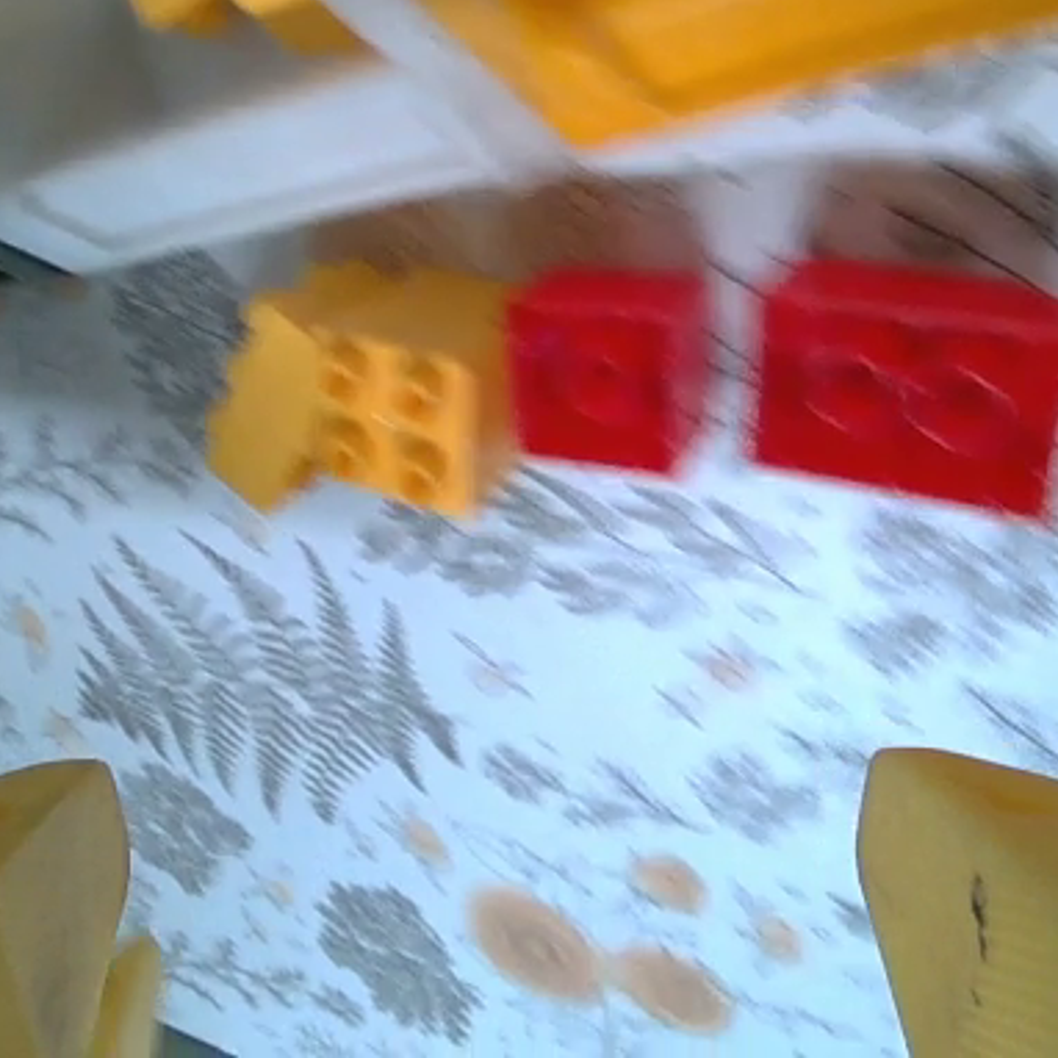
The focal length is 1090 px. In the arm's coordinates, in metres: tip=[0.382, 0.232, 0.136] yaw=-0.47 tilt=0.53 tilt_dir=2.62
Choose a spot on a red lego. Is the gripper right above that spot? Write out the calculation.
Red lego: at (918, 380)
Where the gripper would land: (800, 396)
Offset right in the image ≈ 0.017 m
Offset up in the image ≈ 0.005 m
Image right, in the arm's axes = (cos(yaw), sin(yaw)) = (cos(-0.47), sin(-0.47)) = (0.892, -0.453)
Image up, in the arm's axes = (-sin(yaw), cos(yaw)) = (0.453, 0.892)
Move = offset right · image right + offset up · image up = 0.017 · (0.892, -0.453) + 0.005 · (0.453, 0.892) = (0.017, -0.003) m
Goal = tip + move = (0.382, 0.232) + (0.017, -0.003) = (0.399, 0.229) m
Distance to move = √(0.017² + (-0.003)²) = 0.017 m
Lined up (within 0.02 m)? 0.017 < 0.02, so yes
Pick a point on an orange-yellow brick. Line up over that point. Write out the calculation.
Orange-yellow brick: at (419, 422)
Where the gripper would land: (800, 396)
Offset right in the image ≈ -0.061 m
Offset up in the image ≈ -0.011 m
Image right, in the arm's axes = (cos(yaw), sin(yaw)) = (cos(-0.47), sin(-0.47)) = (0.892, -0.453)
Image up, in the arm's axes = (-sin(yaw), cos(yaw)) = (0.453, 0.892)
Move = offset right · image right + offset up · image up = -0.061 · (0.892, -0.453) + (-0.011) · (0.453, 0.892) = (-0.059, 0.018) m
Goal = tip + move = (0.382, 0.232) + (-0.059, 0.018) = (0.323, 0.250) m
Distance to move = √((-0.059)² + 0.018²) = 0.062 m
Lined up before moving (within 0.02 m)? 0.062 ≥ 0.02, so no
